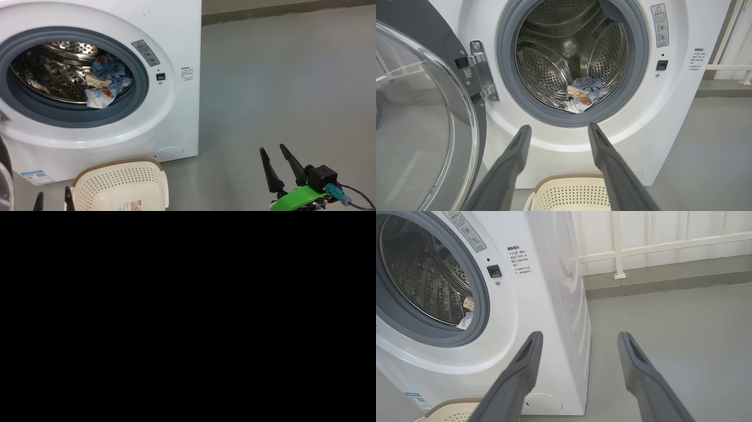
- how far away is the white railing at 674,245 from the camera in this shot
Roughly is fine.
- approx. 1004 mm
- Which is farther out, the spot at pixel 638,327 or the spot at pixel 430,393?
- the spot at pixel 638,327
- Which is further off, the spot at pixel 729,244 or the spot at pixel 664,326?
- the spot at pixel 729,244
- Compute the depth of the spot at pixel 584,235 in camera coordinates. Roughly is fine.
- approx. 1056 mm
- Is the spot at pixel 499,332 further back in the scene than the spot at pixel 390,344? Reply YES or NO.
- NO
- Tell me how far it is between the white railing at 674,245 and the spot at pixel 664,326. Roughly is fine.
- approx. 513 mm
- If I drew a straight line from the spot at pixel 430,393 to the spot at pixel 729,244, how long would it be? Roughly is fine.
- approx. 1580 mm
